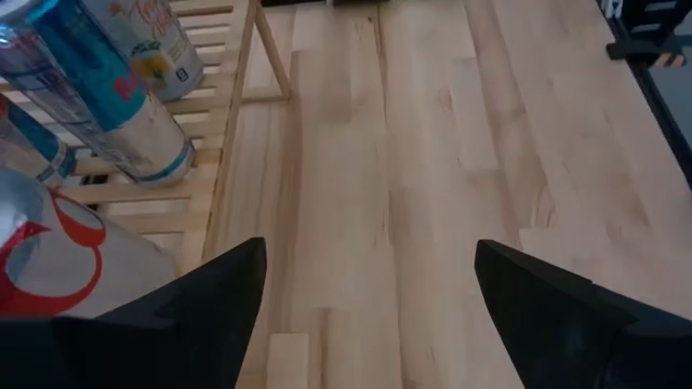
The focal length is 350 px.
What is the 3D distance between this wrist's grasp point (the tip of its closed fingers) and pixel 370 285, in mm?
279

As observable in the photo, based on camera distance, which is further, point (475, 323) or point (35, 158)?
point (475, 323)

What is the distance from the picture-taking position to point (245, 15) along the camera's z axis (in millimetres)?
340

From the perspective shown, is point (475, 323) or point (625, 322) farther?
point (475, 323)

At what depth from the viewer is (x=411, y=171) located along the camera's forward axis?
0.435 m

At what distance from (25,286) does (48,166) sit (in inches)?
6.59

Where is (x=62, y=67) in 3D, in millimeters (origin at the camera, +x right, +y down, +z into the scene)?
(-138, -63, 167)

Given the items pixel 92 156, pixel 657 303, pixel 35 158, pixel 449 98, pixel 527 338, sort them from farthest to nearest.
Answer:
pixel 449 98, pixel 657 303, pixel 92 156, pixel 35 158, pixel 527 338

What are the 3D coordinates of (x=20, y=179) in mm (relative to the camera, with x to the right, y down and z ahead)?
(-124, -7, 131)

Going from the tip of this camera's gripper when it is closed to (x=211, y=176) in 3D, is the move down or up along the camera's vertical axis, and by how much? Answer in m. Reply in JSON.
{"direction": "up", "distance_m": 0.035}

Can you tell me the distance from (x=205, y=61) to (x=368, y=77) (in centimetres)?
25.7

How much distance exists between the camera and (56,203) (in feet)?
0.464

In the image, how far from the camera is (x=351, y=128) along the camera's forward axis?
0.473 metres

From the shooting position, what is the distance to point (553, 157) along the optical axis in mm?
426

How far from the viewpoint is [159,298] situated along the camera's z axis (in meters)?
0.065

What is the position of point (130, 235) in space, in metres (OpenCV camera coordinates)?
(-0.119, 0.020, 0.189)

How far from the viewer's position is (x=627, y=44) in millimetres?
483

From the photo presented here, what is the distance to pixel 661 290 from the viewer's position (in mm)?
349

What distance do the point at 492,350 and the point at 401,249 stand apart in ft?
0.438

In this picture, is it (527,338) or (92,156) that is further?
(92,156)

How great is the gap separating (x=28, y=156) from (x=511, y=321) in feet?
0.999

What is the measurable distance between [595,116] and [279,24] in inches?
19.35

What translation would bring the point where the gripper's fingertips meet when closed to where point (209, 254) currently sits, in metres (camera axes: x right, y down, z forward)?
(-0.105, 0.020, 0.129)

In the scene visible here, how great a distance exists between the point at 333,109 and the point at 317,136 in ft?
0.163

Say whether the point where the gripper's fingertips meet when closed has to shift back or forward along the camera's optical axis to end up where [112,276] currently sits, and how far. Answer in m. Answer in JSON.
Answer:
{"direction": "forward", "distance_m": 0.054}

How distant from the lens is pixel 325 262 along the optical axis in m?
0.394

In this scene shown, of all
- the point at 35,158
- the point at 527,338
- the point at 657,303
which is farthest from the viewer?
the point at 657,303
